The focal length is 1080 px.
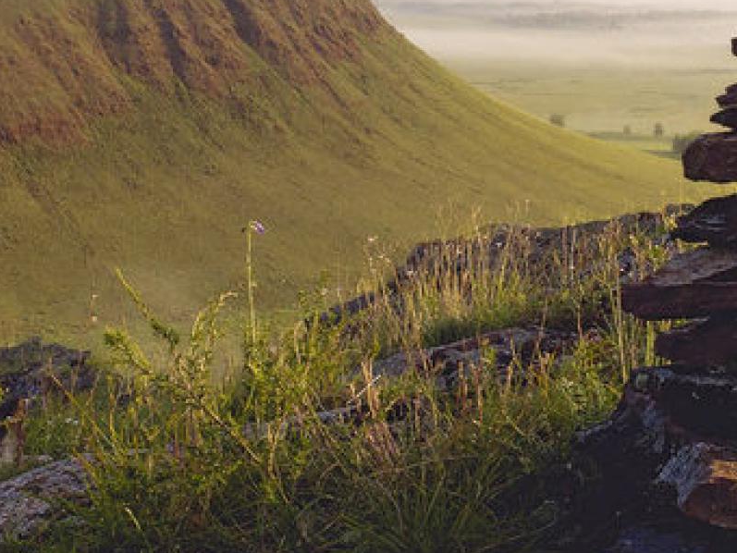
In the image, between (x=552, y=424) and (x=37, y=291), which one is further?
(x=37, y=291)

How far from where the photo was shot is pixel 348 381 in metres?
6.04

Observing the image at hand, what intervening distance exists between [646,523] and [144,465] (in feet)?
7.17

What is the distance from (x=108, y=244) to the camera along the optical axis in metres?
68.3

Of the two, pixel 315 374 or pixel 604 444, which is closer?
pixel 604 444

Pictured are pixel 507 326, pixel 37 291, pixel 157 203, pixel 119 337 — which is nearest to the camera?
pixel 119 337

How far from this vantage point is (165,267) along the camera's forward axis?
220ft

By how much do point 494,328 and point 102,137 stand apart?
7355 cm

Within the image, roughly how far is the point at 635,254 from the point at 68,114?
74140 millimetres

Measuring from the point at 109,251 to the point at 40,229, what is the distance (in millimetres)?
4528

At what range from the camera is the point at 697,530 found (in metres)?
4.26

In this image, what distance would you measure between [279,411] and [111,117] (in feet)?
255

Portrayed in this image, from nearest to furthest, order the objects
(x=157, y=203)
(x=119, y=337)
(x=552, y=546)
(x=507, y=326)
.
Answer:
(x=552, y=546) → (x=119, y=337) → (x=507, y=326) → (x=157, y=203)

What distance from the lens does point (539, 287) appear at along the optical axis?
908cm

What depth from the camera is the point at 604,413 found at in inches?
206

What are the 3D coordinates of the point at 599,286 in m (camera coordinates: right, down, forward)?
(1.73, 0.07, 7.95)

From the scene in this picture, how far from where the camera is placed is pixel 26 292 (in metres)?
62.1

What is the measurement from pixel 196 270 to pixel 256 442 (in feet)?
206

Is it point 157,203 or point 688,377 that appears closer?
point 688,377

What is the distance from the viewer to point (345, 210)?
75.8 meters

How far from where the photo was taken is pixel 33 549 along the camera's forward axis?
16.2 feet

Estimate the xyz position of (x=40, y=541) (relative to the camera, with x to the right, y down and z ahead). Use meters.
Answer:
(-1.42, 1.15, 4.96)

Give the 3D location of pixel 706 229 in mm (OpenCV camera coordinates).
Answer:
(1511, -206, 4690)
